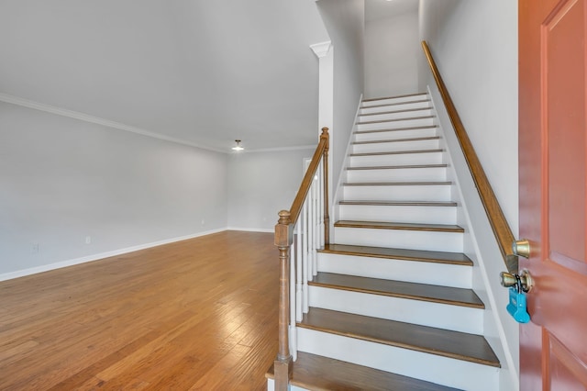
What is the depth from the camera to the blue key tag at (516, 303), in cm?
68.0
